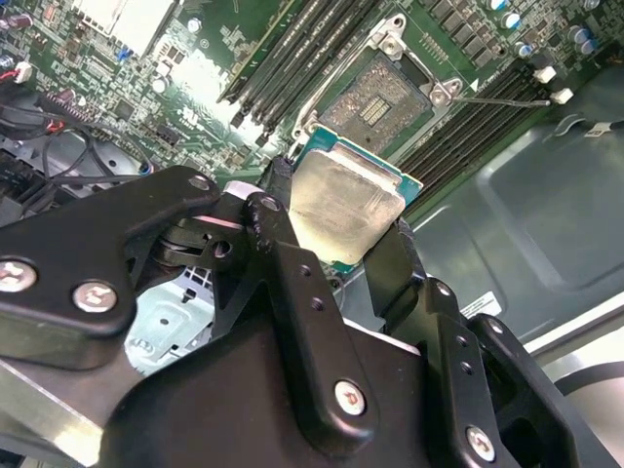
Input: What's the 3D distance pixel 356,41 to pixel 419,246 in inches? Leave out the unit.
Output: 6.0
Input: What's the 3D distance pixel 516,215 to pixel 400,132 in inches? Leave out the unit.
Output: 3.7
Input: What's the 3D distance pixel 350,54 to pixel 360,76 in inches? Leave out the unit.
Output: 0.6
